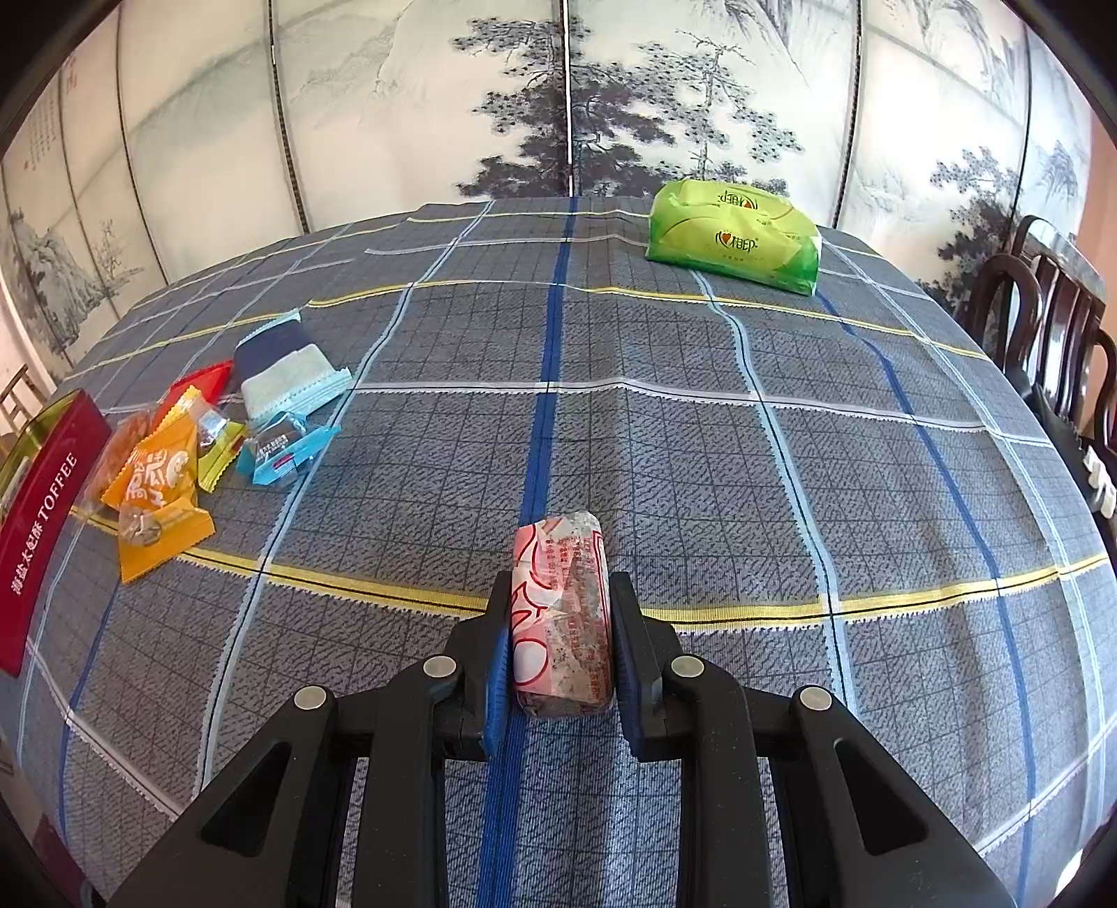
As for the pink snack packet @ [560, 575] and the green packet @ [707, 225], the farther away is the green packet.
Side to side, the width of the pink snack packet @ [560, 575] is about 2.4 centimetres.
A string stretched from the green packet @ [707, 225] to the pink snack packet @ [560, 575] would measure 27.9 centimetres.
